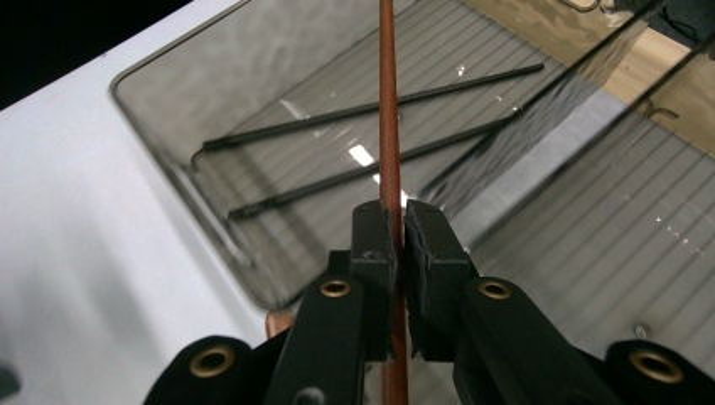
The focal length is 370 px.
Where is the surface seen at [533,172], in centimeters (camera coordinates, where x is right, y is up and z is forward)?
(10.8, 1.8, 22.3)

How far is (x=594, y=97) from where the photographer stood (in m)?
0.24

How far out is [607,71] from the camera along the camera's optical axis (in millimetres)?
220

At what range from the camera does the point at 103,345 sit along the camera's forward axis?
8.24 inches

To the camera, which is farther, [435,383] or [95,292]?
[95,292]

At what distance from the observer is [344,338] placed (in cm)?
5.5

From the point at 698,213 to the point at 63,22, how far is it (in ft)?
1.63

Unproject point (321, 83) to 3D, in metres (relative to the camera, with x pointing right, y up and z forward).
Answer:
(-0.026, 0.088, 0.271)

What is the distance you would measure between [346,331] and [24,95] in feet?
1.28

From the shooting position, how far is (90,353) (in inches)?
8.21

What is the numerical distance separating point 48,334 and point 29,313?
0.86 inches

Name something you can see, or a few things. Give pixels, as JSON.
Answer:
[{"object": "red-brown chopstick", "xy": [388, 102]}]

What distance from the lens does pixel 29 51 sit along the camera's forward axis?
1.049ft

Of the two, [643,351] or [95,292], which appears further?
[95,292]

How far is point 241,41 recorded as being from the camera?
220 mm

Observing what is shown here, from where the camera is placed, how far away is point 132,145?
0.27 meters

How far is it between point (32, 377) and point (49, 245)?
0.08m

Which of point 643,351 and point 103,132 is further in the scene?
point 103,132
